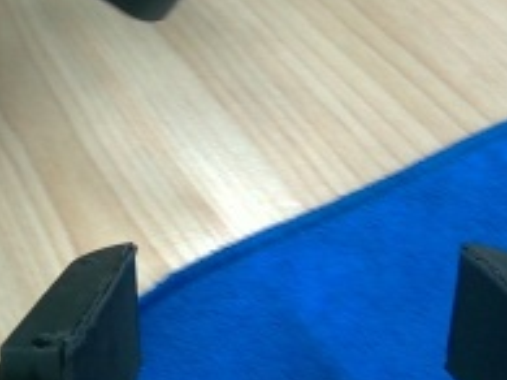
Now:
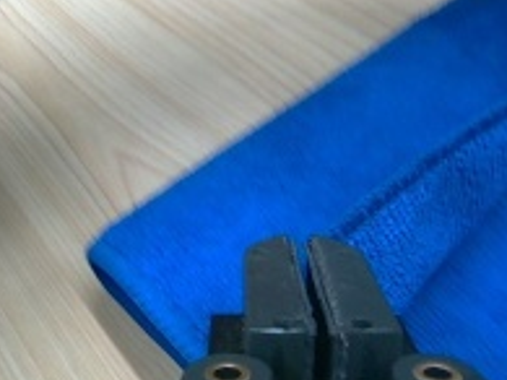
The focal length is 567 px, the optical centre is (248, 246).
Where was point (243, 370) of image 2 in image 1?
on the gripper
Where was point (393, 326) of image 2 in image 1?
on the gripper
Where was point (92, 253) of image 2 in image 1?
out of view
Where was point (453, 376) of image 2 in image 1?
on the gripper
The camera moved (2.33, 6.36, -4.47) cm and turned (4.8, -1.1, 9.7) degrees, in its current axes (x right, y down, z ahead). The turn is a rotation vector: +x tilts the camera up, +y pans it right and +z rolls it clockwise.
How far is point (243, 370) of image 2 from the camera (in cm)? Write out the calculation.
Match in image 1: it moves with the camera, so can't triangulate
Depth by eye ≈ 7.1 cm
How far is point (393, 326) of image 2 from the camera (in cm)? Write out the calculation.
Match in image 1: it moves with the camera, so can't triangulate
Depth by eye ≈ 7.6 cm
